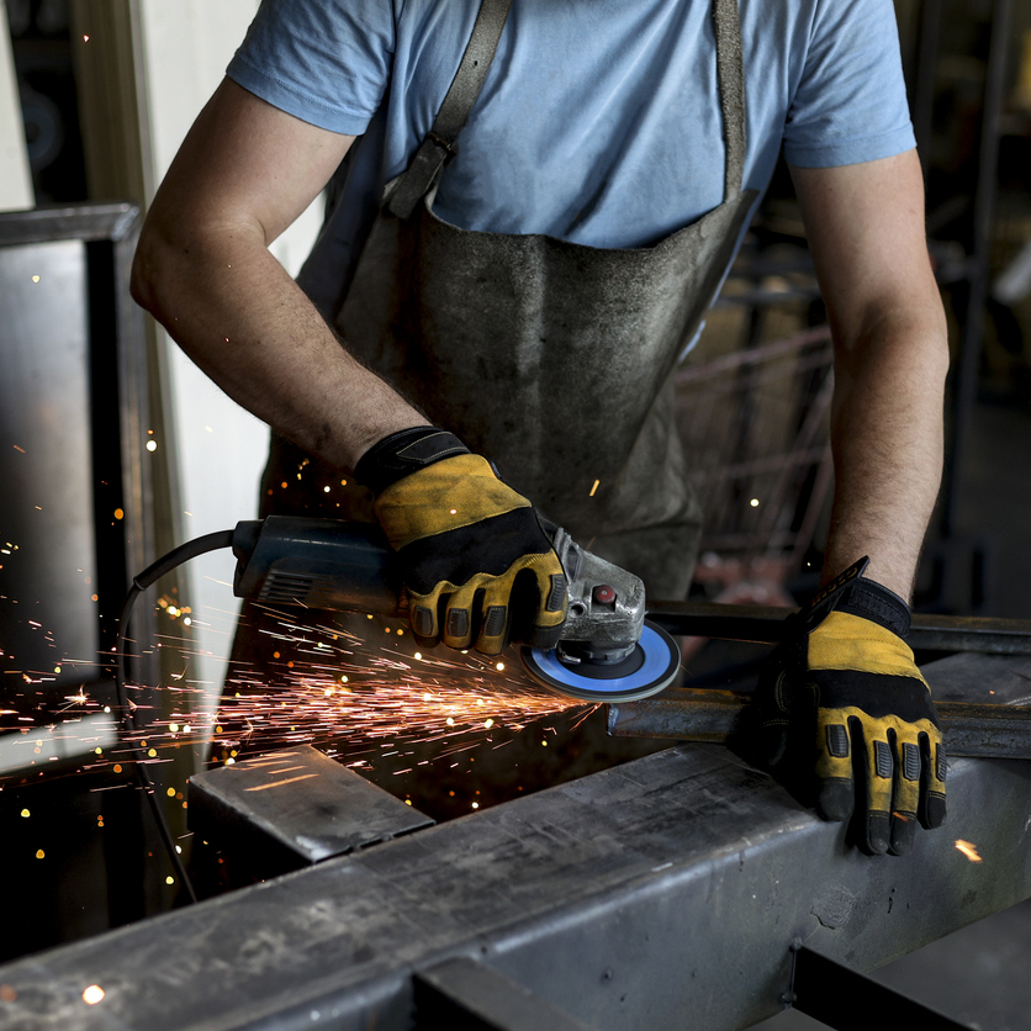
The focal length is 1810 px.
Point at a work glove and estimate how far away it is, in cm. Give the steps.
Position in the image: (852, 715)
Edges: (821, 592), (883, 849)
Size in the image = √((883 - 821)² + (849 - 592)²) = 264 px
Actual size ≈ 19.3 cm
Distance from the camera = focal length × actual size / size in the image = 1810 × 19.3 / 264 = 132.3 cm
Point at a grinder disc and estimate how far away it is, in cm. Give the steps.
Position in the image: (611, 677)
Edges: (527, 671), (681, 664)
Size in the image = √((681 - 527)² + (671 - 664)²) = 154 px
Actual size ≈ 12.2 cm
Distance from the camera = focal length × actual size / size in the image = 1810 × 12.2 / 154 = 143.4 cm
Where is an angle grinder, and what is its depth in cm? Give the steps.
Position in the image: (376, 587)
Edges: (231, 544), (678, 656)
Size in the image = √((678 - 231)² + (656 - 544)²) = 461 px
Actual size ≈ 36.2 cm
Distance from the camera = focal length × actual size / size in the image = 1810 × 36.2 / 461 = 142.1 cm
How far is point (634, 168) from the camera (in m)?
1.674
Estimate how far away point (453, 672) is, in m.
1.764
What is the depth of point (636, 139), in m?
1.655
